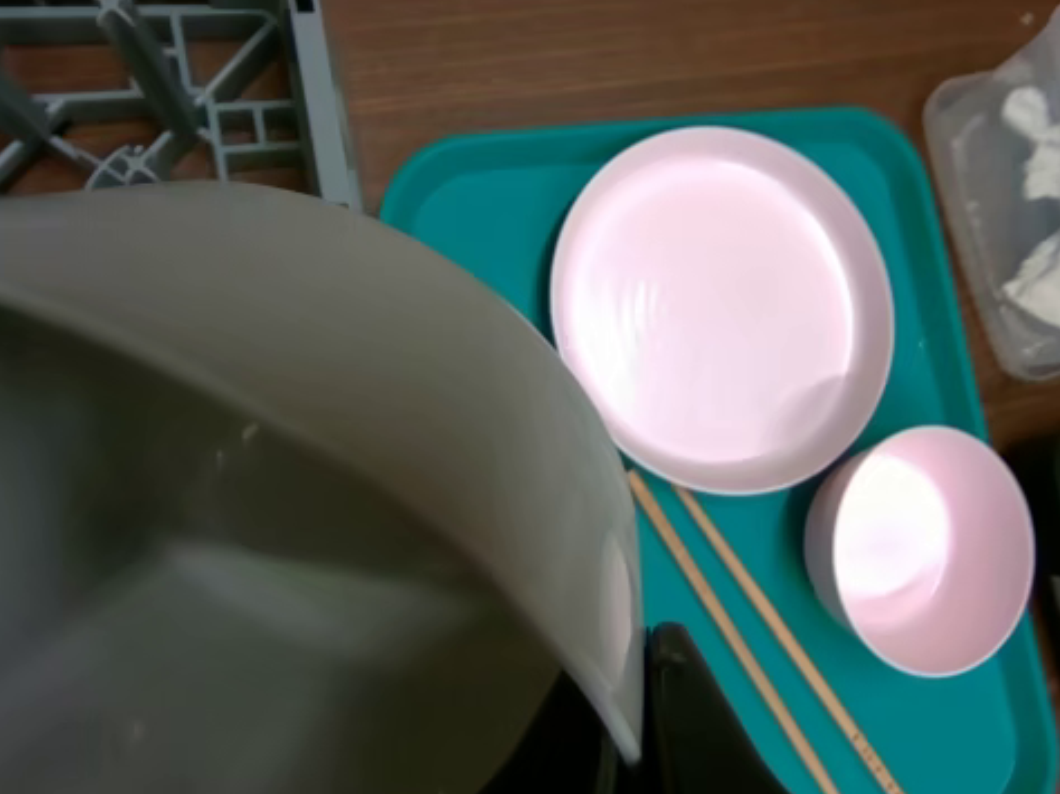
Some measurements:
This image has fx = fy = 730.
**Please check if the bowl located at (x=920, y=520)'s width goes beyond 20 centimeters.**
No

